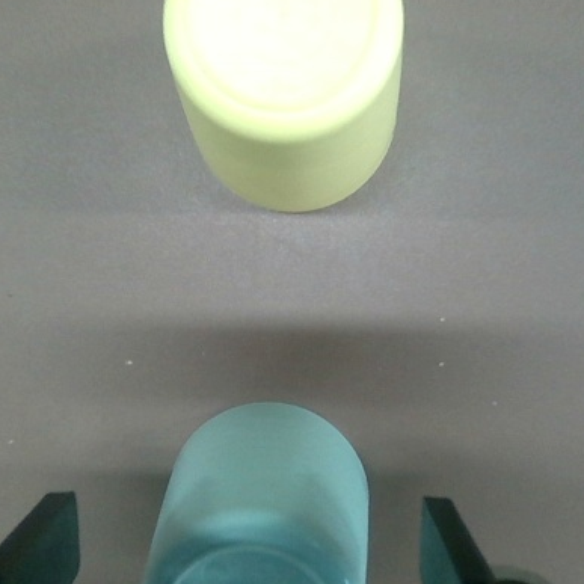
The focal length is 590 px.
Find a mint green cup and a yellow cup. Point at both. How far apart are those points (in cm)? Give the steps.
Mint green cup: pixel (257, 557), depth ≈ 13.6 cm
Yellow cup: pixel (284, 24), depth ≈ 13.2 cm
Gap in the image plane ≈ 12.3 cm
Depth gap = 13.6 − 13.2 = 0.4 cm
Total distance = √(gap in the image plane² + depth gap²) = √(12.3² + 0.4²) = 12.3 cm
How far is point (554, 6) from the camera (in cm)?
21.0
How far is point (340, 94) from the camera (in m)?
0.13
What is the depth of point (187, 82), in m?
0.14
